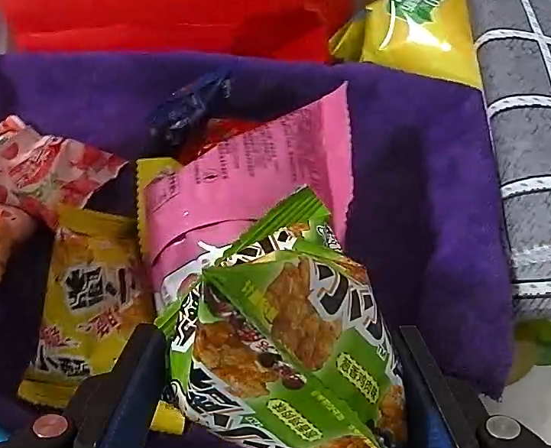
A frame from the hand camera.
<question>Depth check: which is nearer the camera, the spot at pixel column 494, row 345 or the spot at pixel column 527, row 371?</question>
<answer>spot at pixel column 494, row 345</answer>
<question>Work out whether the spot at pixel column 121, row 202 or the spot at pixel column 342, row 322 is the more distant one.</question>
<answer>spot at pixel column 121, row 202</answer>
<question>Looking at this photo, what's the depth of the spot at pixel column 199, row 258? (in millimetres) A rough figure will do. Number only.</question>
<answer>142</answer>
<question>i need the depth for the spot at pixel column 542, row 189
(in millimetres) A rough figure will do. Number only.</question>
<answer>167</answer>
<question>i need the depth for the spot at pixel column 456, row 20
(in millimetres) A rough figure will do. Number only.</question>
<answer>223</answer>
